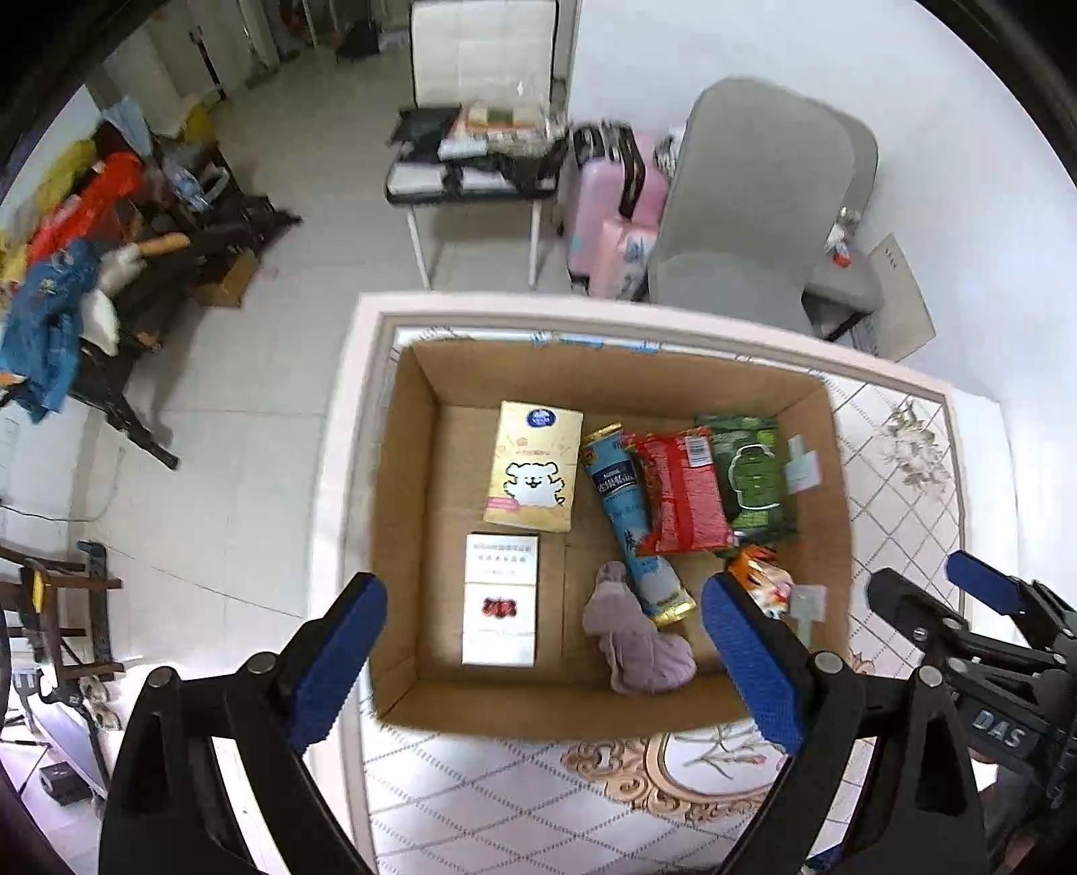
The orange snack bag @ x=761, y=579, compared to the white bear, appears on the right side in the image.
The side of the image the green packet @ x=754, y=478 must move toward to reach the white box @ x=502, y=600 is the left.
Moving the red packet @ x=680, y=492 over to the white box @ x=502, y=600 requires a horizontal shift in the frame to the left.
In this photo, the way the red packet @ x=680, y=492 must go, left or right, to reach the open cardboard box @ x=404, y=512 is left.
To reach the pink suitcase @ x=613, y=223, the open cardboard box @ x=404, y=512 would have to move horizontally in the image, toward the right.
